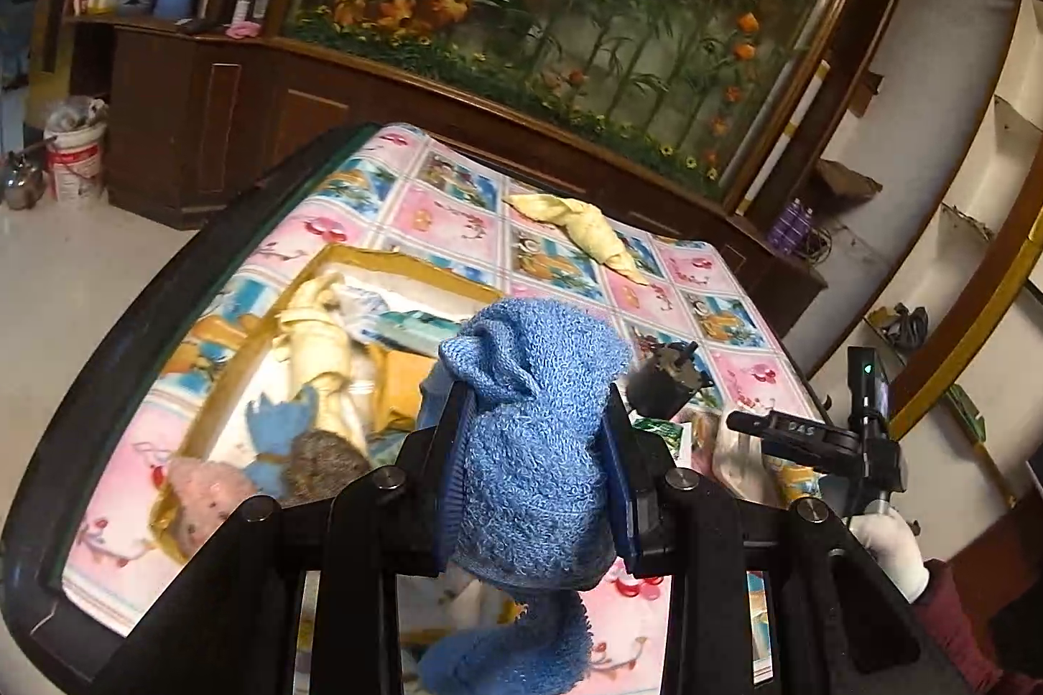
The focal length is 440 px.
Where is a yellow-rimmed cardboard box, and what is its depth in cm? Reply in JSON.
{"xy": [408, 271], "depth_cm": 37.6}
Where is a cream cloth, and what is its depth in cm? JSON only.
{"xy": [322, 339], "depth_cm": 25.6}
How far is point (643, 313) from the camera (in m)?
0.580
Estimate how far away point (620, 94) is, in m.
1.407
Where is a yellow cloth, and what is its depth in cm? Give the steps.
Position in the image: (584, 227)
Edges: (574, 244), (597, 207)
Size in pixels = √((597 - 574)² + (244 - 207)²) = 44 px
Actual size ≈ 6.5 cm
Distance = focal length × actual size / size in pixels = 440 × 6.5 / 44 = 65.0 cm
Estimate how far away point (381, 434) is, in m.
0.254
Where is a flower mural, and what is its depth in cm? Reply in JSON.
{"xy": [573, 1], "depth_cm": 119.1}
